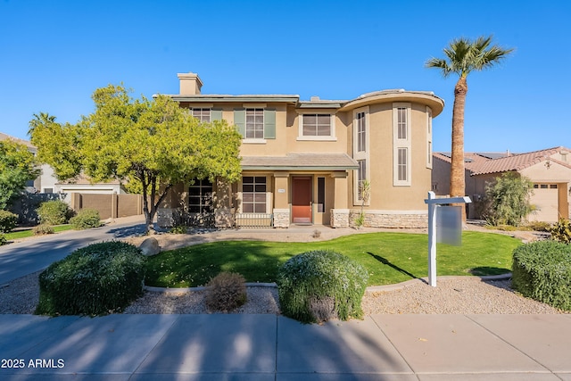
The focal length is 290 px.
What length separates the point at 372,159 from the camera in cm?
1543

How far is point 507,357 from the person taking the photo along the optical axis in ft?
11.7

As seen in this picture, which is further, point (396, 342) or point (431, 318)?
point (431, 318)

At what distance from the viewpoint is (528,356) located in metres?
3.58

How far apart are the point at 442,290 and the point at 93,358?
6045mm

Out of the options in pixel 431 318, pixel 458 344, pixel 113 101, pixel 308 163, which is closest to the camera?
pixel 458 344

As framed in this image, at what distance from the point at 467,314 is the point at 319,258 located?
8.71 ft

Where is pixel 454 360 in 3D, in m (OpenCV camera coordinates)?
(2.04, 2.05, 3.47)

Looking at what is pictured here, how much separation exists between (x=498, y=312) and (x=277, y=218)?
11.2 metres

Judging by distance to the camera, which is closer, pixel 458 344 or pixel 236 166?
pixel 458 344

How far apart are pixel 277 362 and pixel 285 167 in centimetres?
1153

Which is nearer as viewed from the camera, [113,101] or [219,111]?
[113,101]

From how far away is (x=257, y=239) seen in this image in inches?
479

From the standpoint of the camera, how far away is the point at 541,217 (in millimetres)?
18500

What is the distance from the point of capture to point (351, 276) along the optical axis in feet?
15.1

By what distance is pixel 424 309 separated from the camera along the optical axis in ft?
16.6

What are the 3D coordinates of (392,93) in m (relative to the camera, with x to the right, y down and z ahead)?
(5.44, -4.96, 14.69)

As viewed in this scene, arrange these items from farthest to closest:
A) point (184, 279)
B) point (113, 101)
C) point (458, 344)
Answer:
point (113, 101) > point (184, 279) > point (458, 344)

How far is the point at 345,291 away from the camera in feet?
14.9

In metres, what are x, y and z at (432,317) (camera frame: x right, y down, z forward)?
(2.41, 2.08, 4.72)

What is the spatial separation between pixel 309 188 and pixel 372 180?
362 centimetres

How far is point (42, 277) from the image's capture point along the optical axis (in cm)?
487

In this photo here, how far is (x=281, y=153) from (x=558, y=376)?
13.8m
